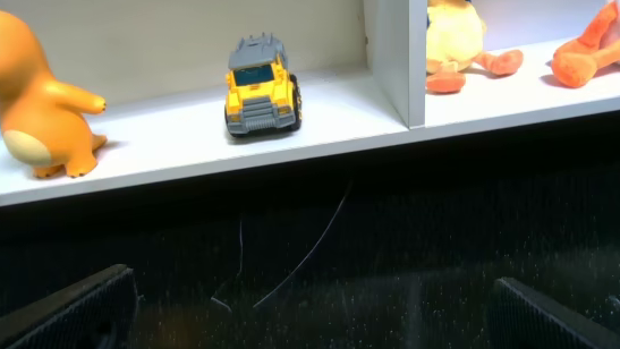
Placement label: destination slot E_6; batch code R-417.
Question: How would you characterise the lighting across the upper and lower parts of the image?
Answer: Bright above, very dark below.

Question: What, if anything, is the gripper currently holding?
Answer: Nothing.

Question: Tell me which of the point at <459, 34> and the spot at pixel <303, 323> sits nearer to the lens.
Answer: The spot at pixel <303, 323>

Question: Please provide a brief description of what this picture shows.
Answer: A white shelf with a divider holds several colourful toys above a dark, scratched surface, with parts of a black gripper visible at the lower edges.

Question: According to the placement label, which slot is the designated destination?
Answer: The designated destination is slot E_6.

